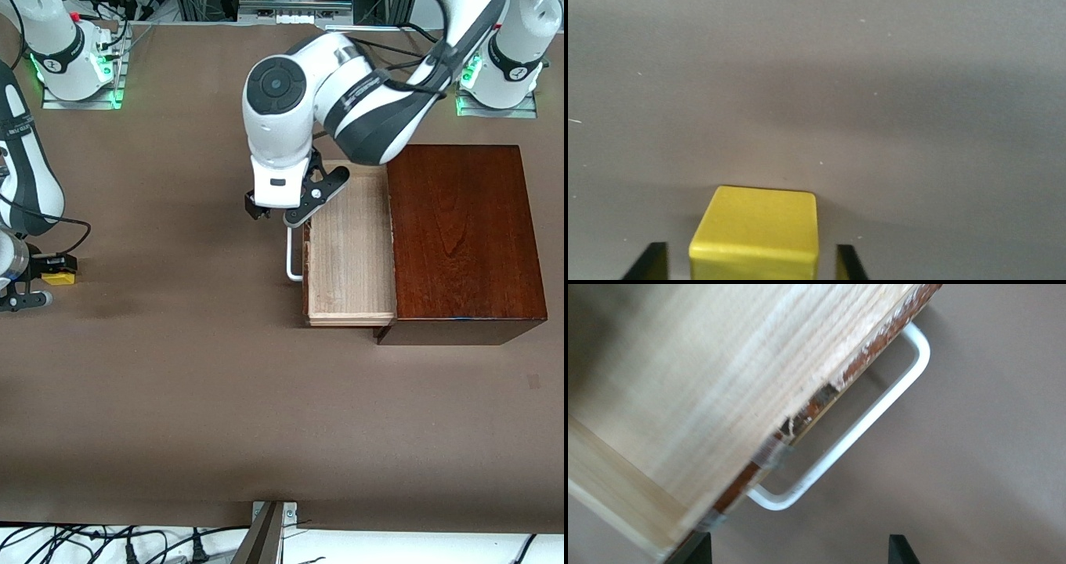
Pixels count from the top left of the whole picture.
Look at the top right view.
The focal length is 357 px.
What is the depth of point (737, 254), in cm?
13.7
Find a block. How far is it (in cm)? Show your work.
Pixel: (754, 275)
Edge pixels: (690, 262), (816, 272)
Size in pixels = √((816 − 690)² + (272 − 262)²) = 126 px
True size ≈ 4.9 cm
Depth = focal length × true size ÷ size in pixels = 357 × 4.9 ÷ 126 = 13.9 cm
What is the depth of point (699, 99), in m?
0.167
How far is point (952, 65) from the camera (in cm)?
15.4
